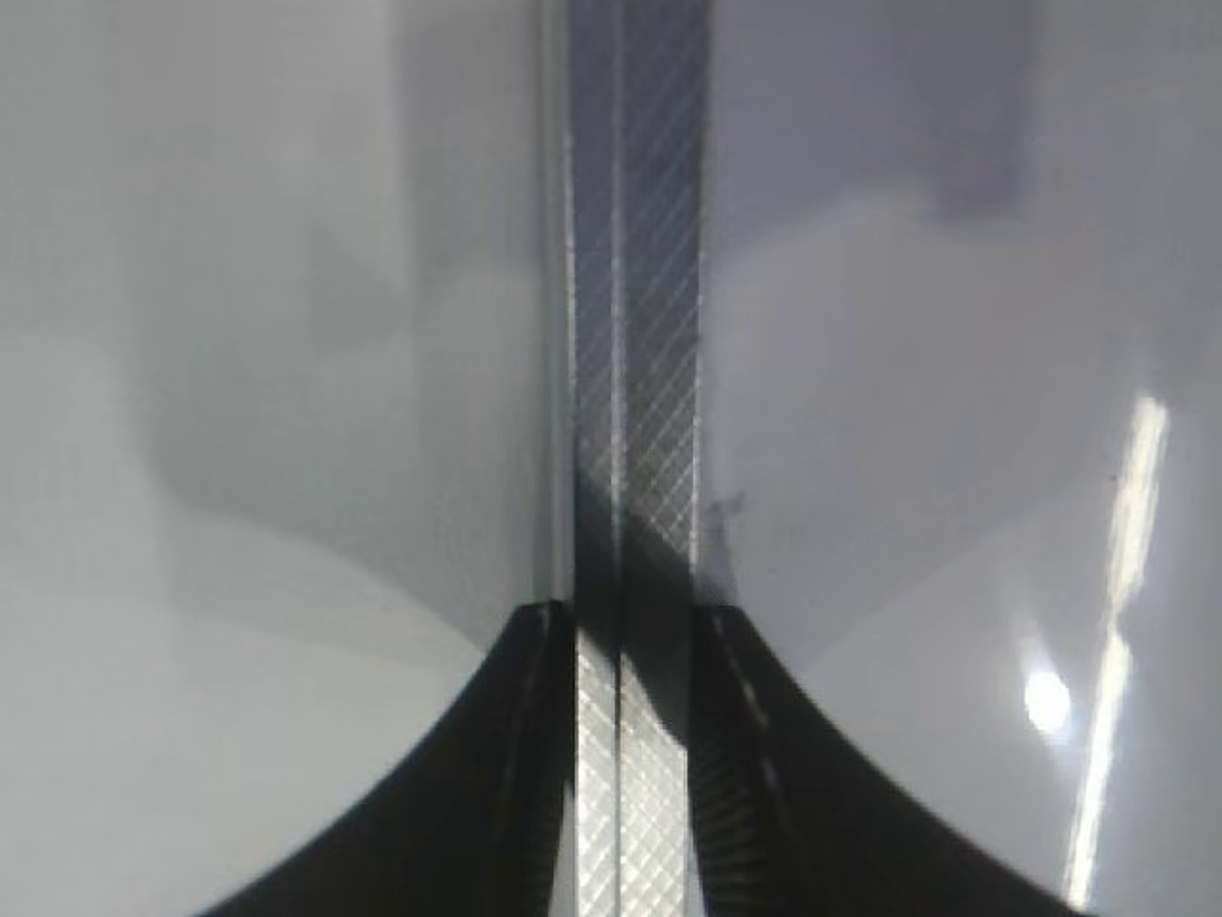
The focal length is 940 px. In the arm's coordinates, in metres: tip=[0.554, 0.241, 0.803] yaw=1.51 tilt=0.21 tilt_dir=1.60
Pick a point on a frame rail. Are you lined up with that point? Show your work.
Frame rail: pixel (642, 381)
Going straight down, the gripper lands at: (619, 648)
Gap right in the image ~ 0.003 m
Gap up in the image ~ 0.036 m
Image right, in the arm's axes = (cos(yaw), sin(yaw)) = (cos(1.51), sin(1.51)) = (0.061, 0.998)
Image up, in the arm's axes = (-sin(yaw), cos(yaw)) = (-0.998, 0.061)
Move = gap right * image right + gap up * image up = 0.003 * (0.061, 0.998) + 0.036 * (-0.998, 0.061) = (-0.036, 0.005) m
Target = tip + move = (0.554, 0.241) + (-0.036, 0.005) = (0.518, 0.246) m
Distance to move = sqrt((-0.036)**2 + 0.005**2) = 0.036 m
Lined up (within 0.02 m)? 0.036 >= 0.02, so no
